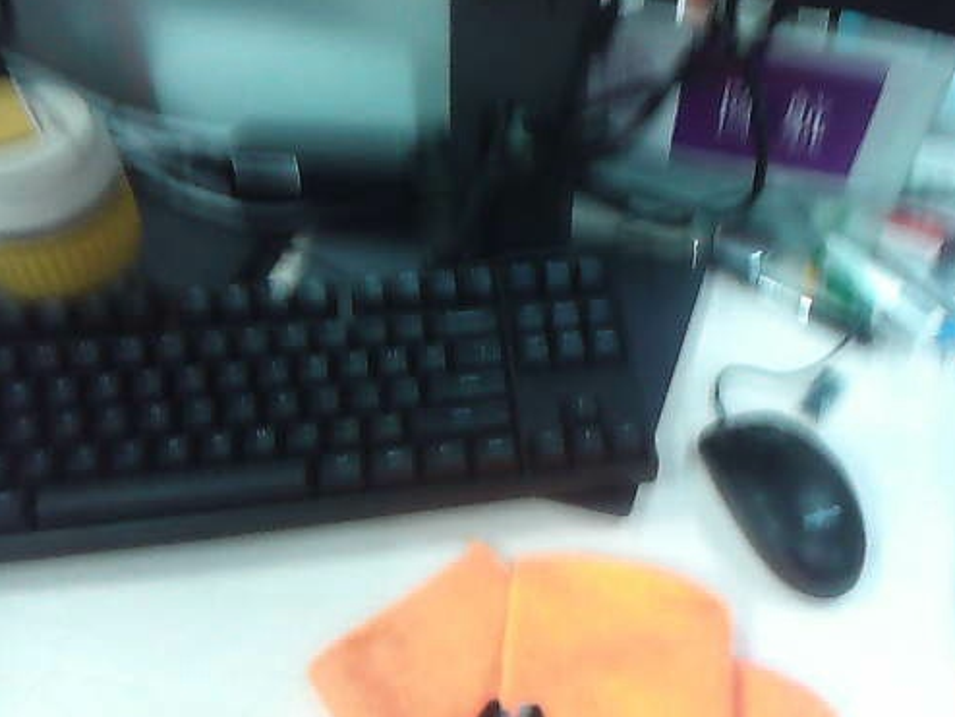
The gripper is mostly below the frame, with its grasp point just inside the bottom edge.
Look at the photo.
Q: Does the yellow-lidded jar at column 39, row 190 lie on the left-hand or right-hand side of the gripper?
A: left
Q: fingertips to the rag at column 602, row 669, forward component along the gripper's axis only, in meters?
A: 0.205 m
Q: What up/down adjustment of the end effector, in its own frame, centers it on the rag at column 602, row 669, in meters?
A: 0.222 m down
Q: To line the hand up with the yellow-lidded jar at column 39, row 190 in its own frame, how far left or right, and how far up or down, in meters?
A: 0.255 m left, 0.049 m down
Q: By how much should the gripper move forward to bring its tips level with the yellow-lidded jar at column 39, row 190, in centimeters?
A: 33.3 cm
